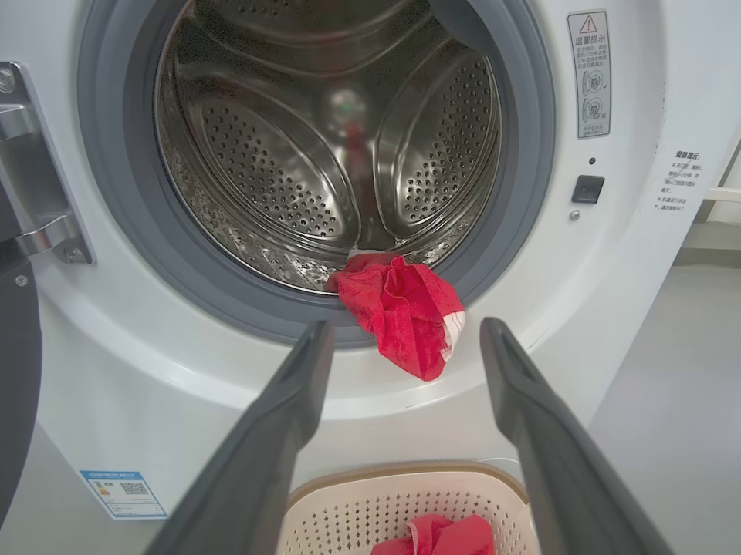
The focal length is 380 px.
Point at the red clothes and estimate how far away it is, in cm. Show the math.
Position in the image: (403, 307)
Edge pixels: (376, 338), (427, 268)
Size in pixels = √((427 - 376)² + (338 - 268)²) = 87 px
Actual size ≈ 7.2 cm
Distance from the camera = focal length · actual size / size in pixels = 380 · 7.2 / 87 = 31.4 cm
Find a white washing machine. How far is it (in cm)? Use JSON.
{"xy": [630, 254], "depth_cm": 30.5}
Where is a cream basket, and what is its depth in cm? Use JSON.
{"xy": [377, 499], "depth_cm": 42.9}
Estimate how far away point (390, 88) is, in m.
0.533
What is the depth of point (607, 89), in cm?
25.2
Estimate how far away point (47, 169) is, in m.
0.236
